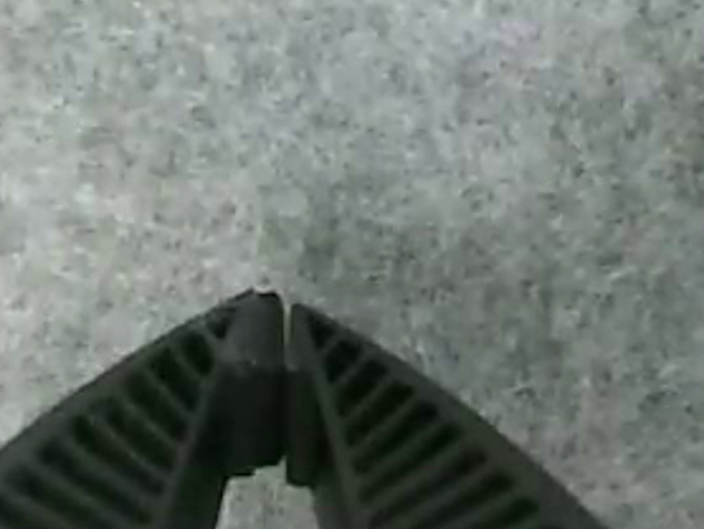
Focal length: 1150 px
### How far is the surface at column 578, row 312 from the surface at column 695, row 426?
0.7 inches

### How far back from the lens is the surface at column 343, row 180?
5.3 inches

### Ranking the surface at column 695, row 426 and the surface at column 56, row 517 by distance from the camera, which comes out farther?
the surface at column 695, row 426

